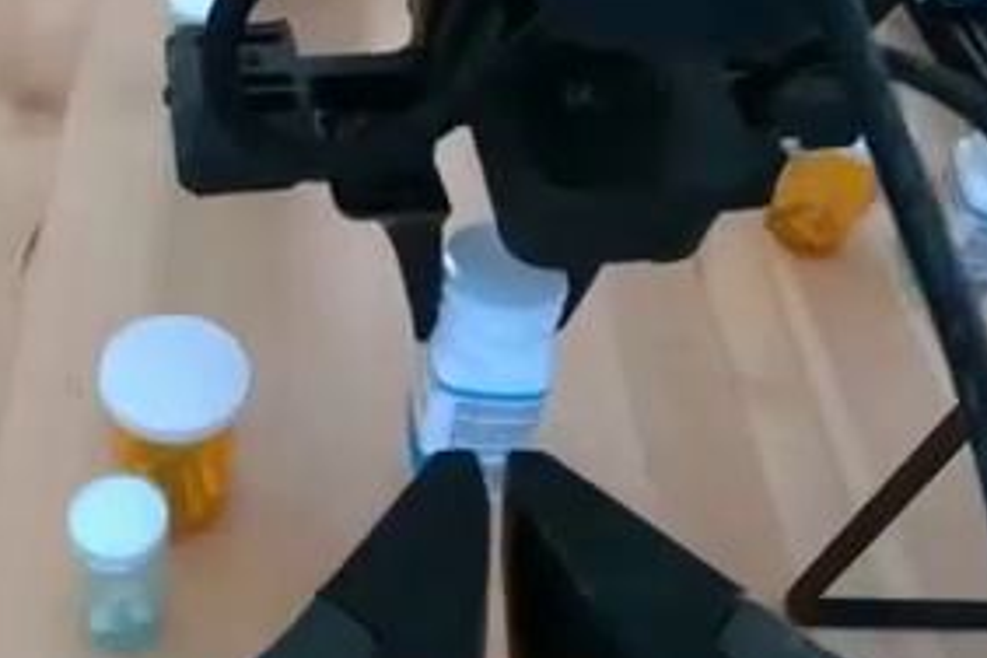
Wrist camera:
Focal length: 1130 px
Operator: Where along the depth axis is the white bottle seen at [491, 351], counting from the camera (millimeters)? Format: JSON
Robot: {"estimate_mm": 330}
Operator: Edge to edge, how wide is the white cap seen at [173, 362] (millimeters)? Format: JSON
Robot: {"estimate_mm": 45}
Operator: Tell me the distance between the camera and the white cap seen at [173, 362]. Give it in millimeters. Format: JSON
Robot: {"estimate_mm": 345}
Operator: If you stretched a string from the white bottle seen at [491, 351] straight to the white cap seen at [173, 362], how long would it be (millimeters)? Format: JSON
Robot: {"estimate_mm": 97}
